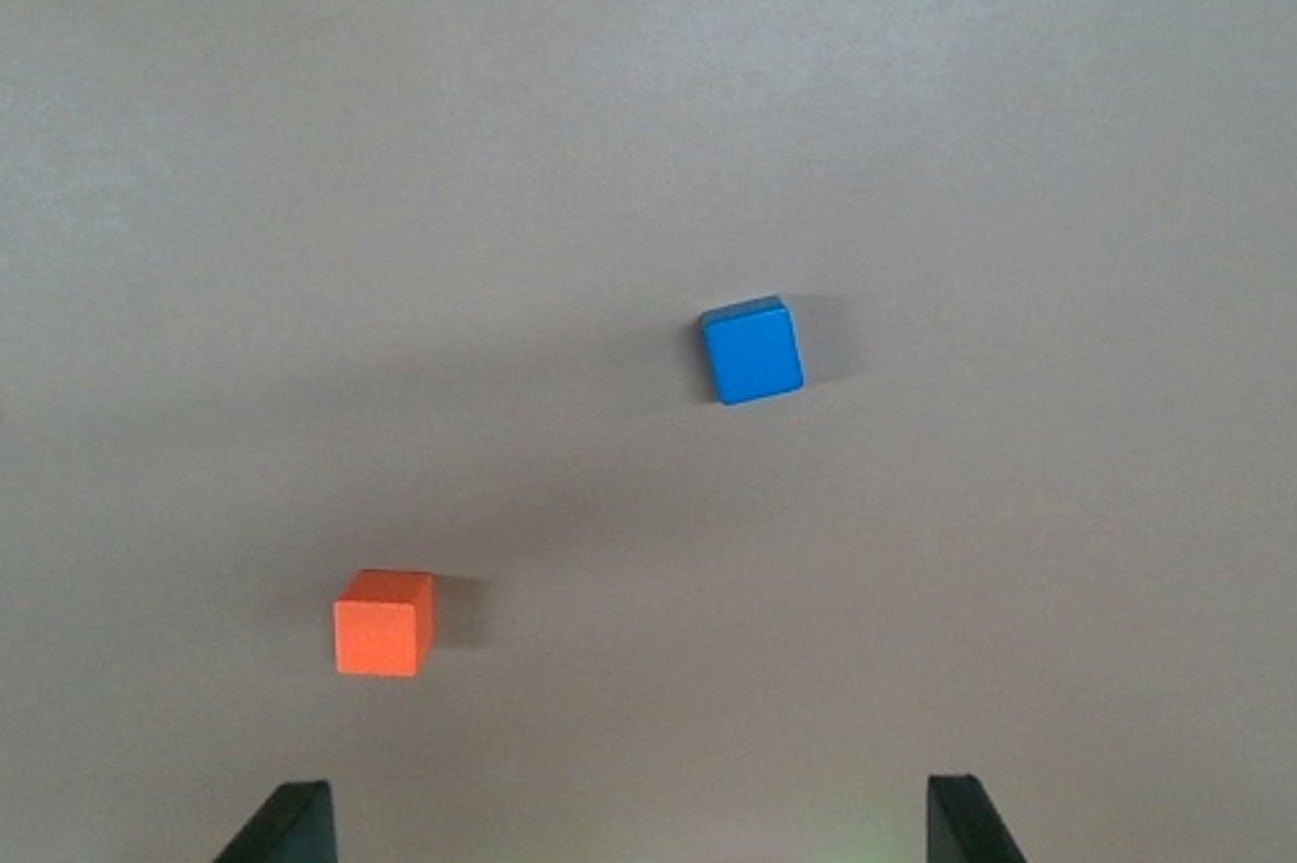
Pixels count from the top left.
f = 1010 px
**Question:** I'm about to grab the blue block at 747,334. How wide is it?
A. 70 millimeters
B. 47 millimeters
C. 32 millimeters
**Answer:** B. 47 millimeters

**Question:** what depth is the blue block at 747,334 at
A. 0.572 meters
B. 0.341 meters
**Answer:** A. 0.572 meters

